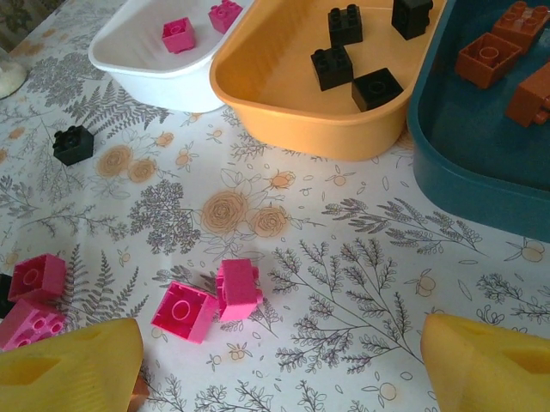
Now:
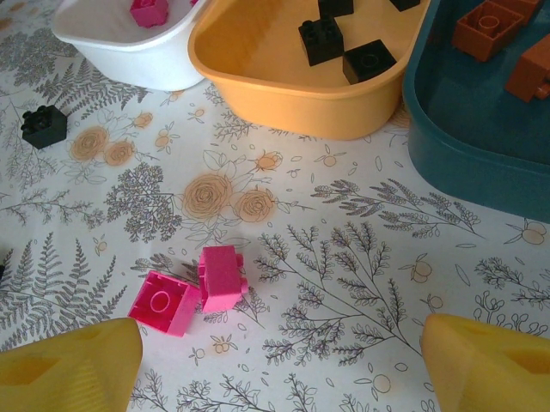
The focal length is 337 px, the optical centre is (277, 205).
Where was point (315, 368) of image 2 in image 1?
[325, 376]
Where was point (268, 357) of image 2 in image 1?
[281, 364]
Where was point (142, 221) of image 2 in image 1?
[163, 235]
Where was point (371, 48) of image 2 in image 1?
[379, 76]
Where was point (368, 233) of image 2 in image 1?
[375, 249]
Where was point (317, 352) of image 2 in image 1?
[327, 360]
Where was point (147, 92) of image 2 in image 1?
[168, 113]
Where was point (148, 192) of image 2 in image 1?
[169, 208]
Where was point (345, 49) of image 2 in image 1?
[355, 76]
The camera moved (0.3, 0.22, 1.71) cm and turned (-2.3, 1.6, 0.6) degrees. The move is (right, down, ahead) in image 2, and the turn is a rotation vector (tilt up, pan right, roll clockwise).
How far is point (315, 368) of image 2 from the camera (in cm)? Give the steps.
Same point in image 1: (325, 376)
Lens distortion: small
Corrected for the turn = (325, 376) rotated by (2.3, -1.6, -0.6) degrees = (316, 358)
Shift in y = 358 − 368 = -10 px
Pixels from centre = 358 − 205 = 153 px
Depth = (focal length × move down − pixels from centre × move ahead) ÷ shift = (337 × 0.22 − 153 × 1.71) ÷ (-10) = (74.14 − 261.63) ÷ (-10) = -187.49 ÷ (-10) = 18.7 cm
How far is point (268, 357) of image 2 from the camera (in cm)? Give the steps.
Same point in image 1: (281, 364)
Lens distortion: small
Corrected for the turn = (281, 364) rotated by (2.3, -1.6, -0.6) degrees = (273, 348)
Shift in y = 348 − 357 = -9 px, too small to triangulate
Depth ≈ 19.9 cm
